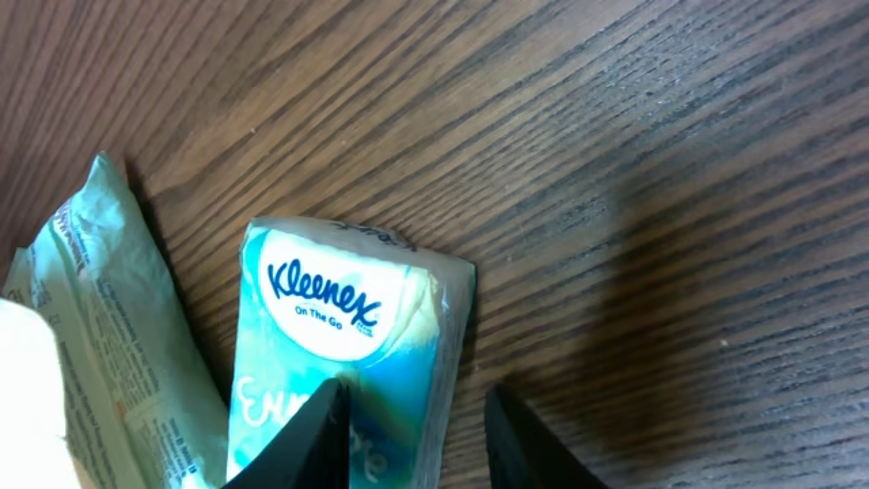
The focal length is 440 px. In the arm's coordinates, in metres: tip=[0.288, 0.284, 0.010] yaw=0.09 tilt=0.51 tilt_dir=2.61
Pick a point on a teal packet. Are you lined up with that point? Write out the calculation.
Teal packet: at (355, 311)
Going straight down, the gripper lands at: (429, 404)
Offset right in the picture ≈ -0.013 m
Offset up in the picture ≈ 0.020 m
Picture right, in the arm's axes = (cos(yaw), sin(yaw)) = (cos(0.09), sin(0.09)) = (0.996, 0.090)
Picture up, in the arm's axes = (-sin(yaw), cos(yaw)) = (-0.090, 0.996)
Move = offset right · picture right + offset up · picture up = -0.013 · (0.996, 0.090) + 0.020 · (-0.090, 0.996) = (-0.015, 0.019) m
New position = tip + move = (0.288, 0.284) + (-0.015, 0.019) = (0.273, 0.303) m
Length of the move = √((-0.015)² + 0.019²) = 0.024 m
Lined up (within 0.02 m)? 0.024 ≥ 0.02, so no
